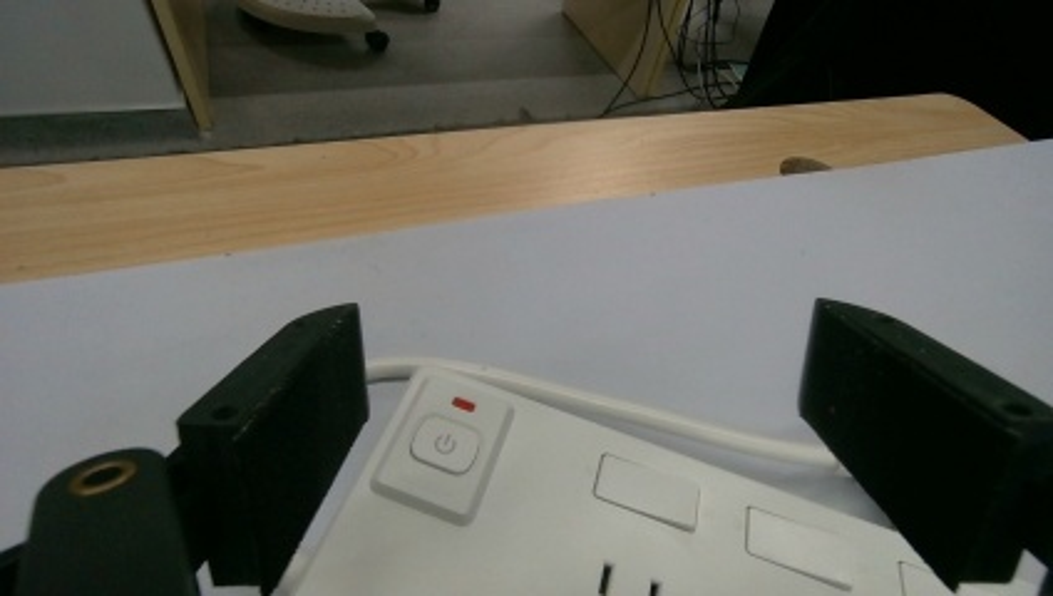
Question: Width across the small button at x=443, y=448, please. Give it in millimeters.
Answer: Approximately 12 millimeters

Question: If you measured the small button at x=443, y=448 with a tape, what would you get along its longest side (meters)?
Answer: Approximately 0.018 meters

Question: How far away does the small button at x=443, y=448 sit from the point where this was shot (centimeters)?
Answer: Approximately 15.0 centimeters

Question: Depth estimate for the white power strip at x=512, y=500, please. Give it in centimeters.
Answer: Approximately 14.6 centimeters

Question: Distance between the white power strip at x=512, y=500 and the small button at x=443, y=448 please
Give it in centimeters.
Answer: Approximately 2.4 centimeters

